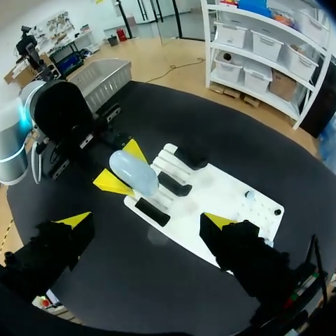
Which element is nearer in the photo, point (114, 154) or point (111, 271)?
point (114, 154)

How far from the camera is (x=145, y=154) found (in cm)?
31.9

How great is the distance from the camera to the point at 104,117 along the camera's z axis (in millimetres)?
175

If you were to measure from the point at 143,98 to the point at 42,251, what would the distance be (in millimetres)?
441

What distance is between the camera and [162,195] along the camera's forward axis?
270mm

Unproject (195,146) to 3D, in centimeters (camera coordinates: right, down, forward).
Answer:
(6.0, -4.5, 31.3)

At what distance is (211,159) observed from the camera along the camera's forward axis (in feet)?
0.971

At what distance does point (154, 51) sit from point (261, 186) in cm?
290.4

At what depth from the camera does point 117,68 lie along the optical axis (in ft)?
1.488

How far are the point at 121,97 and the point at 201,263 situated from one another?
19.30 inches

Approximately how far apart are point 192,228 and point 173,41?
3559 mm

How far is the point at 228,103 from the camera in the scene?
1361 mm

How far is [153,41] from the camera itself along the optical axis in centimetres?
246.6

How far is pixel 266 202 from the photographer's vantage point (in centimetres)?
23.7

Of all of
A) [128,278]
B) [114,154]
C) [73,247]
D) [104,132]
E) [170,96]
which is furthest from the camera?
[170,96]

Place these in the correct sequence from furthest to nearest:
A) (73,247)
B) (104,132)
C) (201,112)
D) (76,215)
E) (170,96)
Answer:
(170,96) → (201,112) → (76,215) → (104,132) → (73,247)

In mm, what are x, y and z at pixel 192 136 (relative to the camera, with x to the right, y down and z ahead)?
(57, -71, 326)

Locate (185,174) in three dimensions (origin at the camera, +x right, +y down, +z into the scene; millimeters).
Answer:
(33, 13, 283)

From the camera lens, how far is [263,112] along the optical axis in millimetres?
1262

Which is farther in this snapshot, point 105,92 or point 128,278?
point 105,92

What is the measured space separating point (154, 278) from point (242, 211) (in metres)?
0.197

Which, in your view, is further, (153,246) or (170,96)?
(170,96)

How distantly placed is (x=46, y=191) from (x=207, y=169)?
1.369ft
